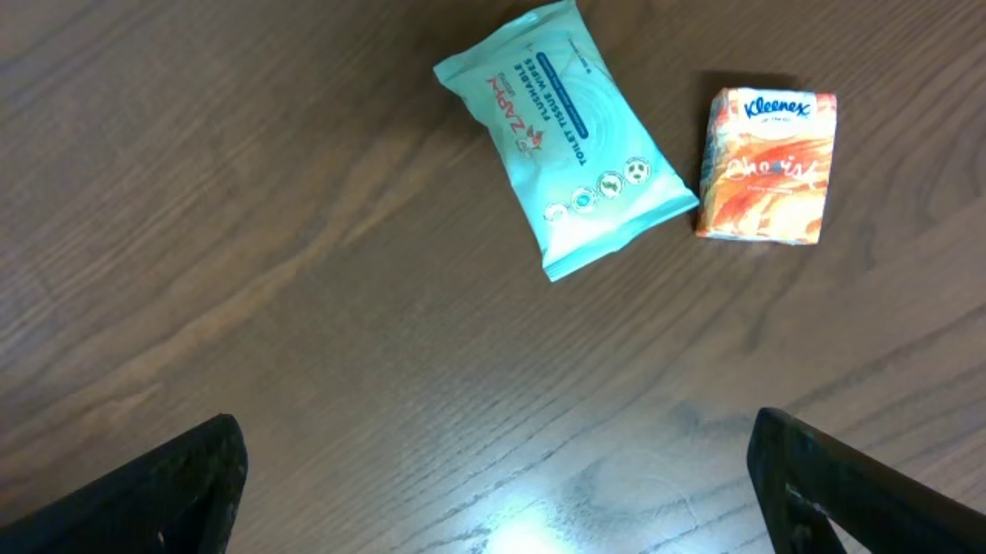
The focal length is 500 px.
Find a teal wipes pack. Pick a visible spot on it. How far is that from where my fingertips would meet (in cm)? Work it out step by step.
Where the fingertips would meet: at (487, 458), depth ≈ 9.5 cm
Teal wipes pack: at (596, 185), depth ≈ 25.1 cm
Ahead = object depth - fingertip depth = 25.1 - 9.5 = 15.6 cm
Right of the fingertips ≈ 5.5 cm
Down from the fingertips ≈ -8.0 cm
Total distance = √(ahead² + right² + down²) = √(15.6² + 5.5² + (-8.0)²) = 18.4 cm
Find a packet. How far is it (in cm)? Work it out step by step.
Location: (772, 125)
Edges: (760, 238), (774, 91)
Apparent size = √((774 - 760)² + (238 - 91)²) = 148 px
Real size ≈ 7.1 cm
Distance from the camera = focal length × real size / apparent size = 500 × 7.1 / 148 = 24.0 cm
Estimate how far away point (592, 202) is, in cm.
25.2
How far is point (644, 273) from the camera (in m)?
0.273
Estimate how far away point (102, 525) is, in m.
0.062
